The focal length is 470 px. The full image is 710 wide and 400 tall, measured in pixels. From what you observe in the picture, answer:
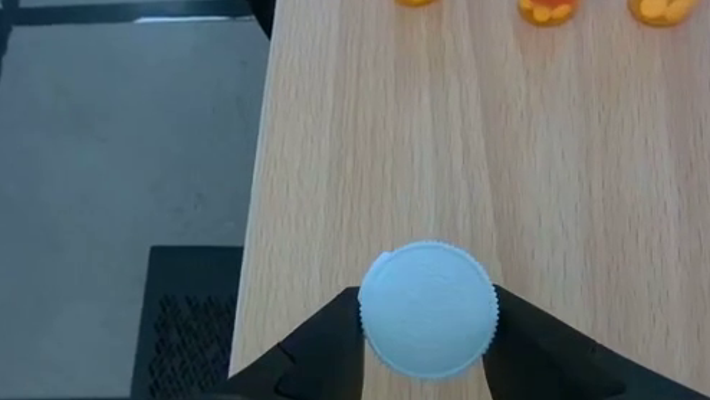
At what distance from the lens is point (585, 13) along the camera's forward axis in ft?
0.56

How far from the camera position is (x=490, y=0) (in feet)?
0.59

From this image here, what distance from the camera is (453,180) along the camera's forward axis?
163 millimetres

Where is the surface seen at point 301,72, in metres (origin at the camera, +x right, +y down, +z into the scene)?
(-0.021, -0.050, 0.187)

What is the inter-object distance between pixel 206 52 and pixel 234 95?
179 mm

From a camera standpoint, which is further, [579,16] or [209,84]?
[209,84]

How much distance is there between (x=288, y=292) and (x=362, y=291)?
7.8 centimetres

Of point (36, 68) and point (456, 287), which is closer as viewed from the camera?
point (456, 287)

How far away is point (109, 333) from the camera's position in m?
1.21

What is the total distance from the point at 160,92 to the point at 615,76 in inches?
55.92

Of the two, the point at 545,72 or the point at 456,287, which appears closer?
the point at 456,287

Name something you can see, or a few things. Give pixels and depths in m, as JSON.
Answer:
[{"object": "shelf", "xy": [490, 164], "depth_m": 0.163}]

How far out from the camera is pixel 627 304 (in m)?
0.14

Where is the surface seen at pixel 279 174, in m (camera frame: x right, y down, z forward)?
(-0.028, -0.009, 0.176)

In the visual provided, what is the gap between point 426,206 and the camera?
162mm

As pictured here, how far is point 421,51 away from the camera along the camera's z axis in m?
0.18

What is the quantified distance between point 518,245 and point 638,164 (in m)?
0.05

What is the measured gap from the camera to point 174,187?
50.93 inches
